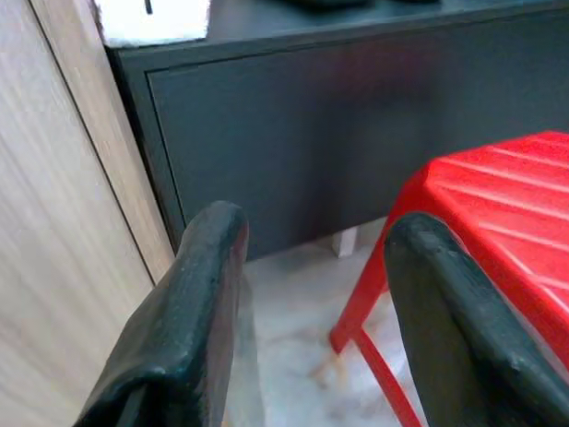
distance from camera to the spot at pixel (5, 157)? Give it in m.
0.207 m
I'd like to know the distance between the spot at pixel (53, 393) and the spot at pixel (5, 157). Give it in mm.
284 mm
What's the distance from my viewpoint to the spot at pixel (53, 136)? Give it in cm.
20.9 cm
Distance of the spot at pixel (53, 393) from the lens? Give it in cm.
37.8 cm
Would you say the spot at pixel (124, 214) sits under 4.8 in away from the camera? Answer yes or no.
No
